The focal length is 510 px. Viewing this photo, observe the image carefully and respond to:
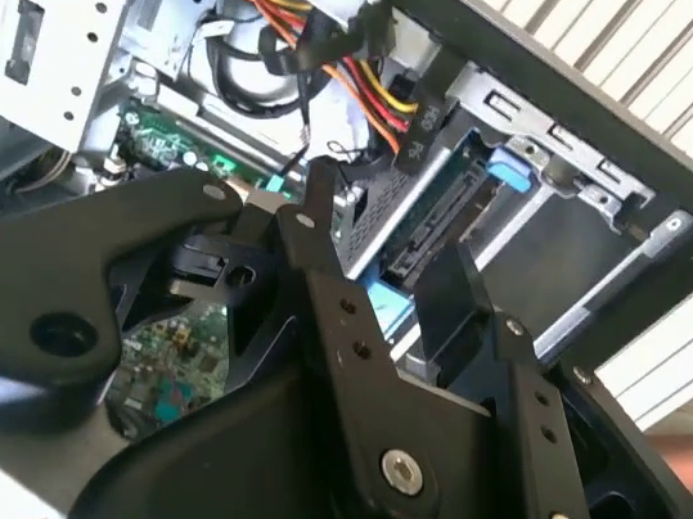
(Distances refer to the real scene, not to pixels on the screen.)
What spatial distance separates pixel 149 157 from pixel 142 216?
0.279m

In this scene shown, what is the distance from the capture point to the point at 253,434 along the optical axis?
0.222 feet

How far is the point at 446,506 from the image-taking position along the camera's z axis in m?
0.069

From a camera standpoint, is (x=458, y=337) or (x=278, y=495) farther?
(x=458, y=337)

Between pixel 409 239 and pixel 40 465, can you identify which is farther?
pixel 409 239

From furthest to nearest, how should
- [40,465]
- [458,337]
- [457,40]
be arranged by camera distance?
[457,40] > [458,337] > [40,465]

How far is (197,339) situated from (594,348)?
32.5 centimetres

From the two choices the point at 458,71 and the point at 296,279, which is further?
the point at 458,71

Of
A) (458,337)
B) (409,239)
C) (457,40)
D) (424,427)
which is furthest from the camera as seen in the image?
(409,239)

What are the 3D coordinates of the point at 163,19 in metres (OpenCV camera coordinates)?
(-0.092, -0.121, 0.255)

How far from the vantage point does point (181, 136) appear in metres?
0.336

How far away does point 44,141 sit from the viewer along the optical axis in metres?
0.233

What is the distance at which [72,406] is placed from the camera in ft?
0.205

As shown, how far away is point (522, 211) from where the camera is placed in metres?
0.194

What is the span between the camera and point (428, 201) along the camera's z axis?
202mm

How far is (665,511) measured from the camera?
8.4 cm

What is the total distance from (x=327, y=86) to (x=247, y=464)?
29.0 centimetres

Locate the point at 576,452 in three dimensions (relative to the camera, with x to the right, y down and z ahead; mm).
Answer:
(47, 39, 102)

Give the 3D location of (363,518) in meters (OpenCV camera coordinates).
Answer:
(0.002, 0.030, 0.059)

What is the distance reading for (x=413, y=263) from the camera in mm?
213

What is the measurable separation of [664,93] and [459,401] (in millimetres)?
312

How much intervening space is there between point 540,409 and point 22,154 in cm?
22.9
